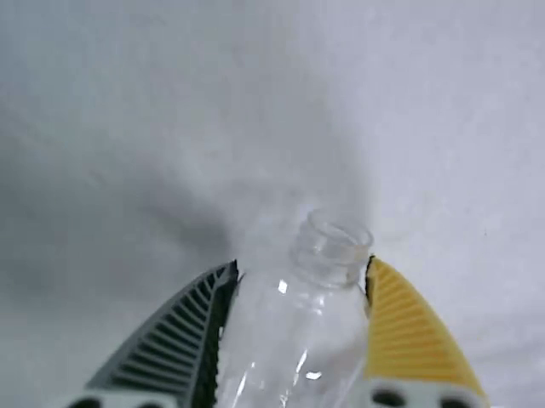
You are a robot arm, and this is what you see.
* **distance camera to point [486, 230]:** 0.143 m
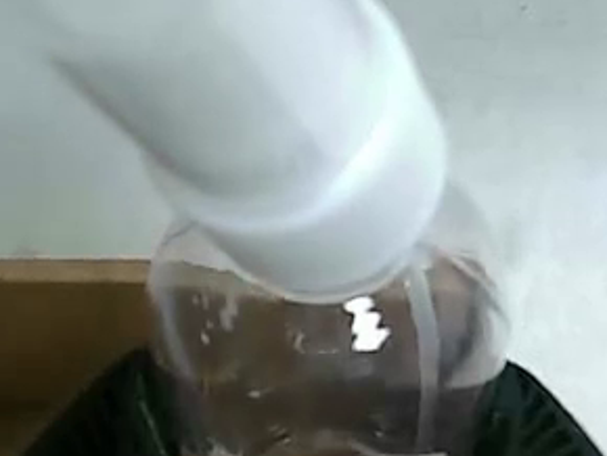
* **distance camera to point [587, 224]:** 0.202 m
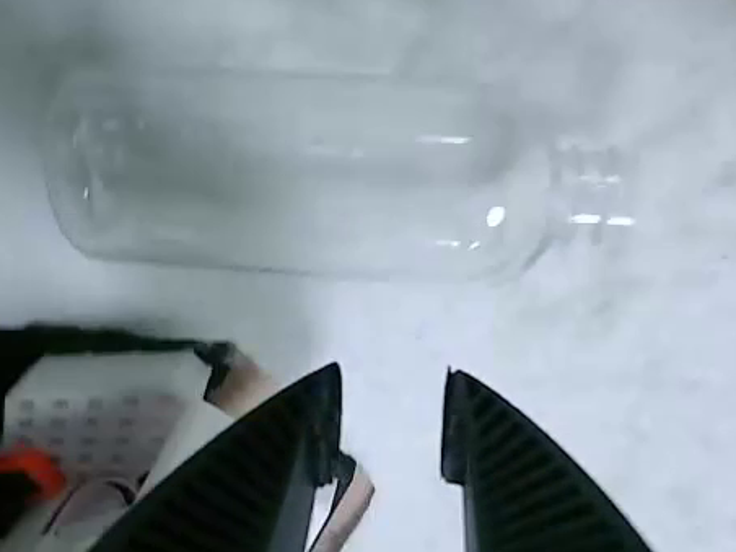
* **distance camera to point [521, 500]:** 0.100 m
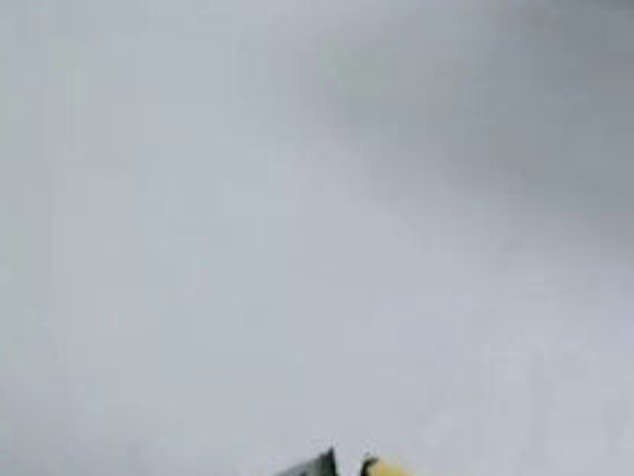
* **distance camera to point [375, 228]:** 0.370 m
